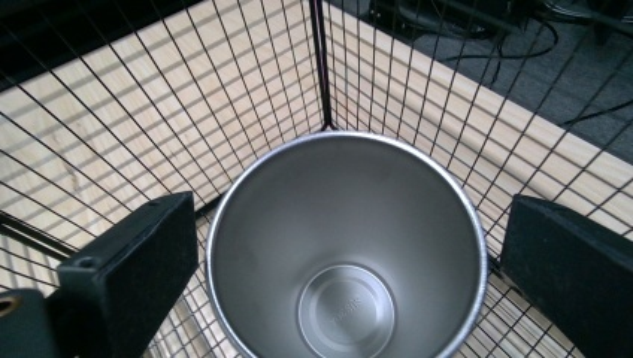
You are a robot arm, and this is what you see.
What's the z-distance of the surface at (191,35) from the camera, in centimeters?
39.6 centimeters.
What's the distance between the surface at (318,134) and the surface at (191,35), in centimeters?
35.0 centimeters.
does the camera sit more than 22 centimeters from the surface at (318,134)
Nope.
